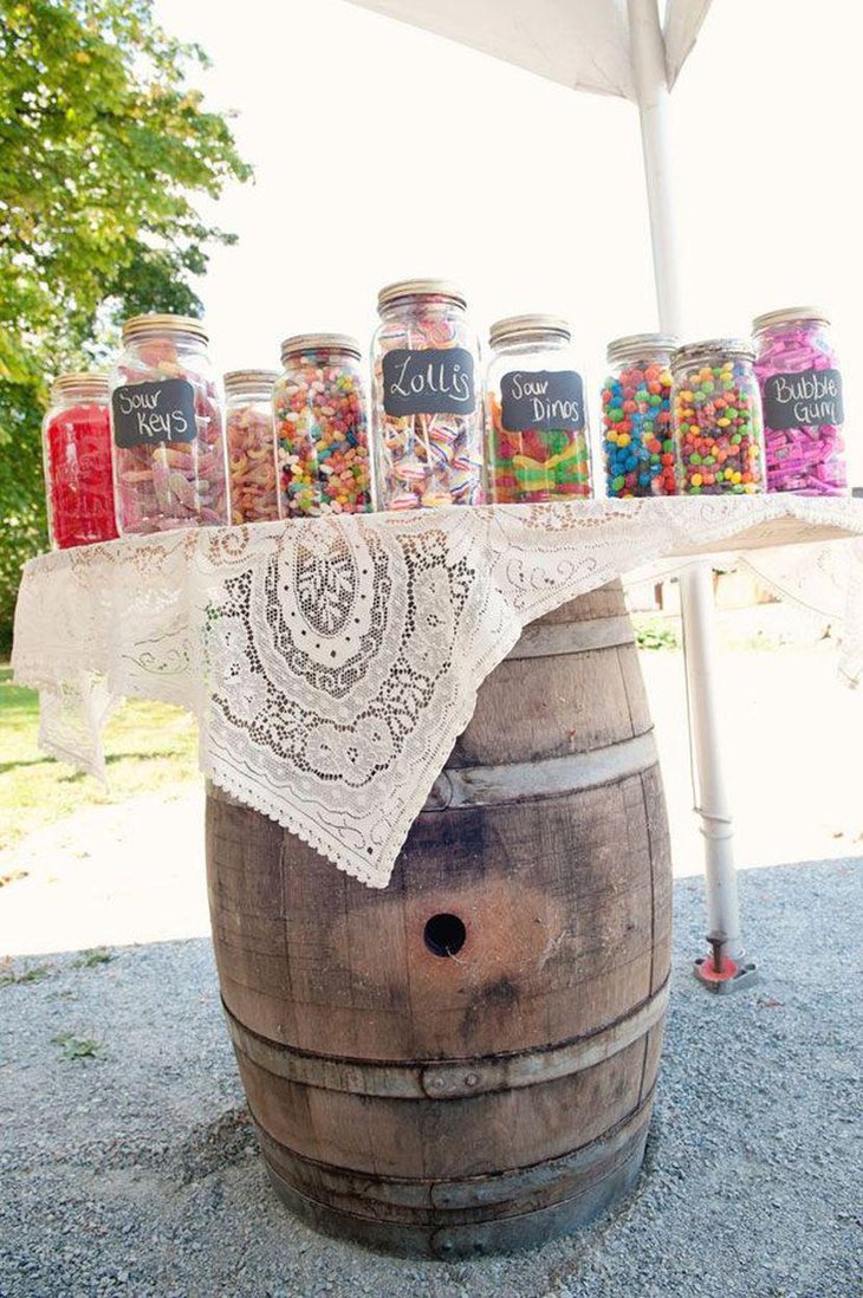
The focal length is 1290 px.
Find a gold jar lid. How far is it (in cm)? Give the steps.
Location: (421, 291)
Opposite edges: (377, 293), (461, 291)
Span in pixels = √((461 − 377)² + (293 − 291)²) = 84 px
Actual span ≈ 10.2 cm
Depth = focal length × actual span / span in pixels = 1290 × 10.2 / 84 = 156.6 cm
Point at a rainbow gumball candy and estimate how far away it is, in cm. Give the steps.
Location: (320, 427)
Opposite edges: (318, 333), (324, 513)
Span in pixels = √((324 − 318)² + (513 − 333)²) = 180 px
Actual span ≈ 22.4 cm
Depth = focal length × actual span / span in pixels = 1290 × 22.4 / 180 = 160.5 cm
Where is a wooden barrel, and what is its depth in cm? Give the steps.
Location: (467, 968)
Opposite edges: (358, 1239), (618, 584)
Span in pixels = √((618 − 358)² + (1239 − 584)²) = 705 px
Actual span ≈ 86.5 cm
Depth = focal length × actual span / span in pixels = 1290 × 86.5 / 705 = 158.3 cm
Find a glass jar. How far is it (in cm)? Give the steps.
Location: (424, 398)
Opposite edges: (422, 279), (429, 507)
Span in pixels = √((429 − 422)² + (507 − 279)²) = 228 px
Actual span ≈ 27.2 cm
Depth = focal length × actual span / span in pixels = 1290 × 27.2 / 228 = 153.9 cm
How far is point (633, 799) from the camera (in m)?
1.633
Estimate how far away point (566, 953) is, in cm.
157.3
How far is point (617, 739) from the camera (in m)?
1.632
